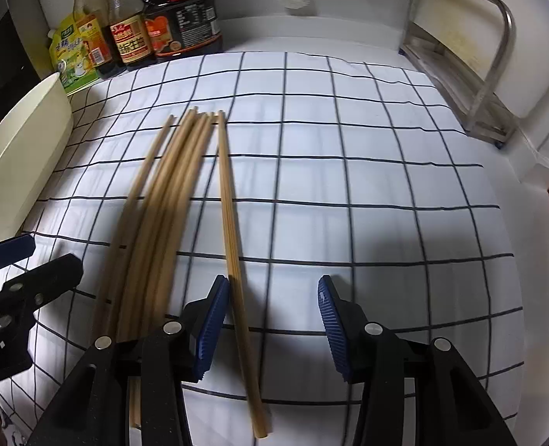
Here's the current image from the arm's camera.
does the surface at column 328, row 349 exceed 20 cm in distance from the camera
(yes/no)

no

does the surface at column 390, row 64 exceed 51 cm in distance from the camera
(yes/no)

no

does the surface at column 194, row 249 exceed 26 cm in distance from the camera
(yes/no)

no

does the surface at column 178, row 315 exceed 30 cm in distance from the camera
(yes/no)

no

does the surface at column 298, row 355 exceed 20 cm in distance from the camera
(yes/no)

no

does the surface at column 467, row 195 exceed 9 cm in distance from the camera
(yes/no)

yes

